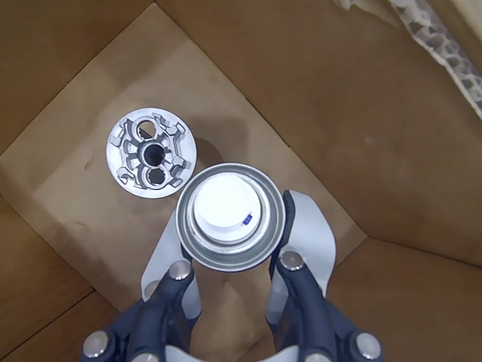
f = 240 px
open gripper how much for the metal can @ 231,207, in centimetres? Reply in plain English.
The physical width of the metal can @ 231,207 comes out to 4.3 centimetres.
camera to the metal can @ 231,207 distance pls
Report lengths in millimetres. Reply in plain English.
The z-distance from the camera to the metal can @ 231,207 is 90 millimetres.
